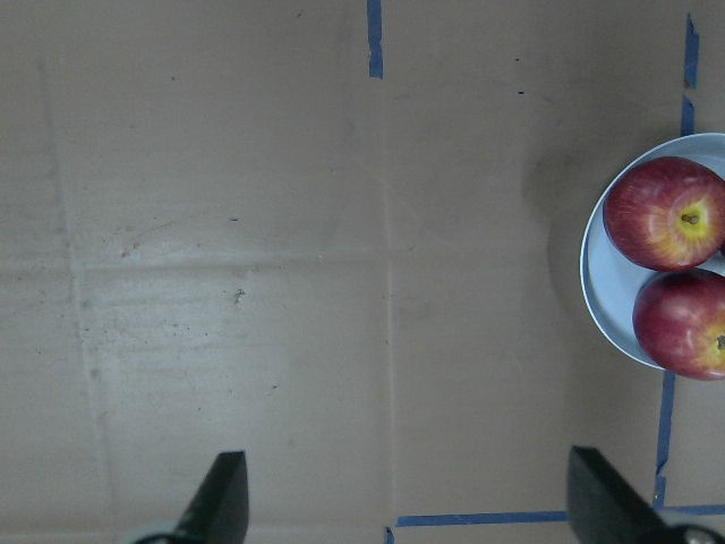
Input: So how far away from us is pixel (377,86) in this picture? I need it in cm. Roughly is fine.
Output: 39 centimeters
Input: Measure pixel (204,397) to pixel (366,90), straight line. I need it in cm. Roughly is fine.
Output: 28 centimeters
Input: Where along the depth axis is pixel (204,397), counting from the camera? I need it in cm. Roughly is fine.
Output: 44 centimeters
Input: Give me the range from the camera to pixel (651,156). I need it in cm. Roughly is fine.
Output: 39 centimeters
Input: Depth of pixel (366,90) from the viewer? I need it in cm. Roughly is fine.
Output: 39 centimeters
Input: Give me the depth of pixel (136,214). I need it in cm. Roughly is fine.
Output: 41 centimeters
